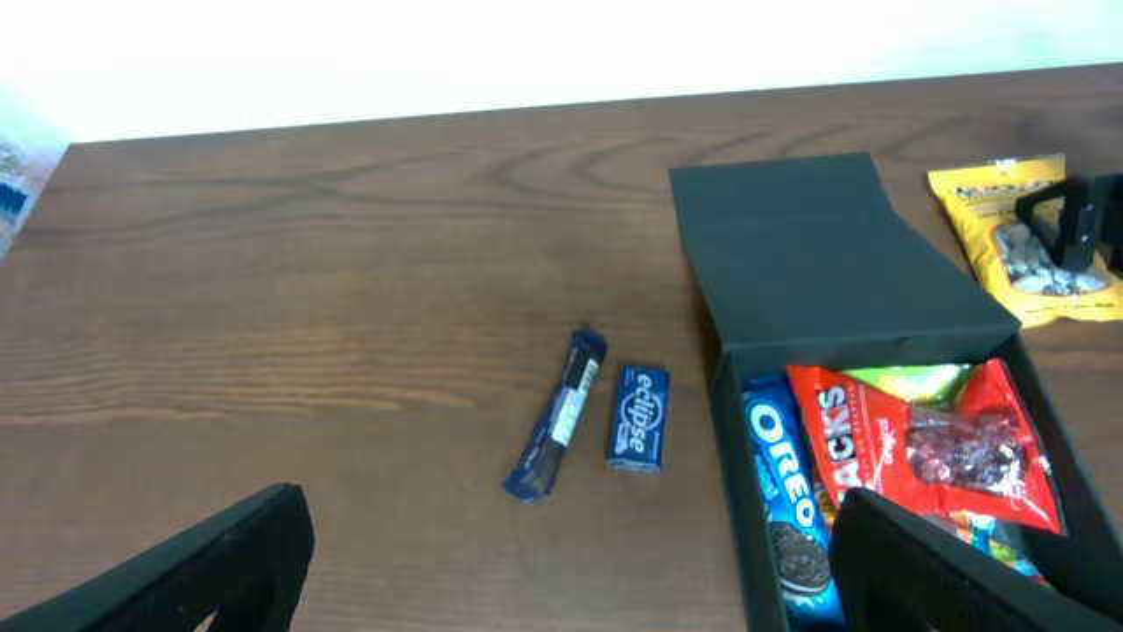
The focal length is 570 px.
In the real world, the longest dimension of the blue Eclipse gum box is about 79 mm.
The real width of the blue Eclipse gum box is roughly 38 mm.
Comparing the blue Eclipse gum box and the blue Oreo packet at (797,527), the more distant object is the blue Eclipse gum box.
A straight line from the blue Eclipse gum box at (644,380) to the blue Oreo packet at (797,527) would be 147 mm long.
